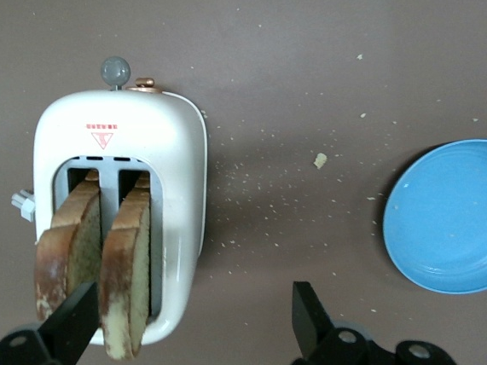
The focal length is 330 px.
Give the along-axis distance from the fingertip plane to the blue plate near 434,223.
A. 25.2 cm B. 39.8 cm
A
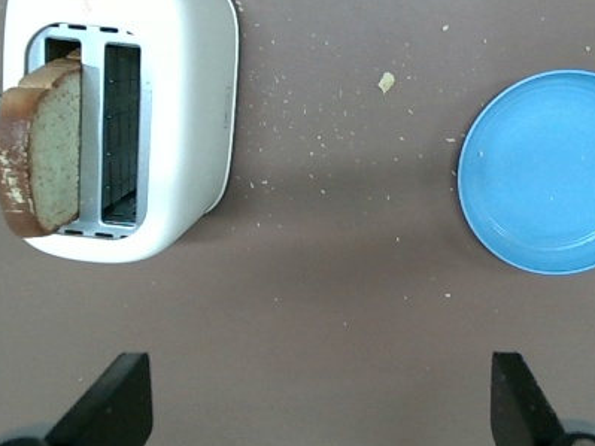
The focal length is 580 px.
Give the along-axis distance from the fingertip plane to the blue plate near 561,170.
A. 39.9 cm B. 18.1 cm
A
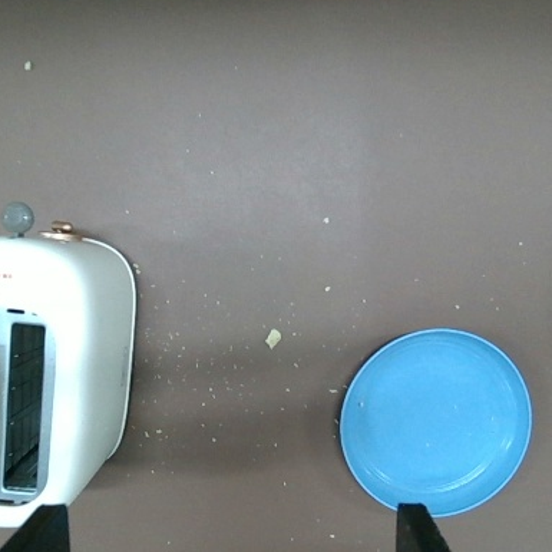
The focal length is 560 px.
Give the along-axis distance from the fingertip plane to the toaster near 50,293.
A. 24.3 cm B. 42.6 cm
A
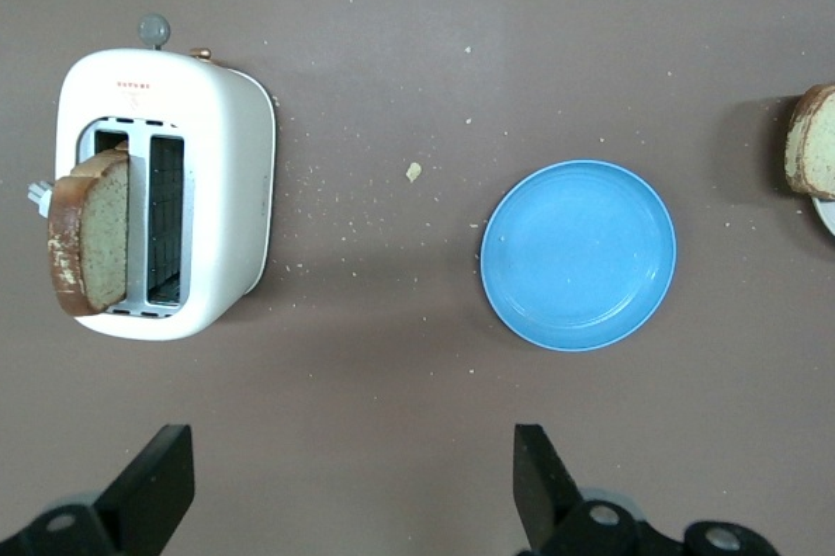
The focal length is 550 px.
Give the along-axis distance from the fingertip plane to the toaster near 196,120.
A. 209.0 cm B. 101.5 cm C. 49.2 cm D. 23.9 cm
D
